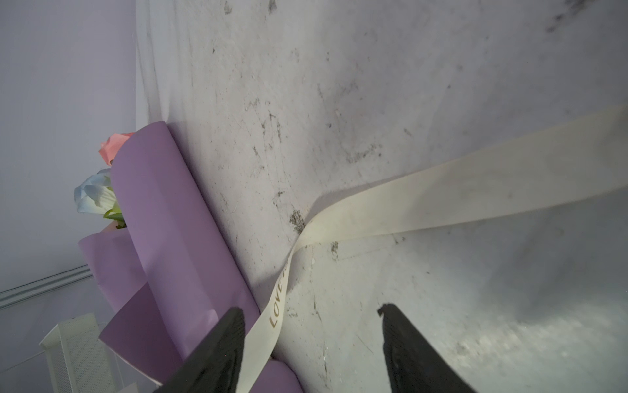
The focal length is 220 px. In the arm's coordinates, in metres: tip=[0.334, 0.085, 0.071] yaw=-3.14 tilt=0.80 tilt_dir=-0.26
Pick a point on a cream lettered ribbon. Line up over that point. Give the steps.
Cream lettered ribbon: pixel (566, 164)
Going straight down, the gripper lands at: (371, 261)
Offset right in the picture ≈ 0.065 m
Offset up in the picture ≈ 0.063 m
Picture right, in the arm's axes = (cos(yaw), sin(yaw)) = (cos(-3.14), sin(-3.14)) = (-1.000, -0.002)
Picture up, in the arm's axes = (-sin(yaw), cos(yaw)) = (0.002, -1.000)
Move = offset right × picture right + offset up × picture up = 0.065 × (-1.000, -0.002) + 0.063 × (0.002, -1.000) = (-0.065, -0.063) m
Goal = tip + move = (0.334, 0.085) + (-0.065, -0.063) = (0.269, 0.022) m
Distance to move = √((-0.065)² + (-0.063)²) = 0.091 m
Lined up before the move (within 0.02 m)? 0.091 ≥ 0.02, so no
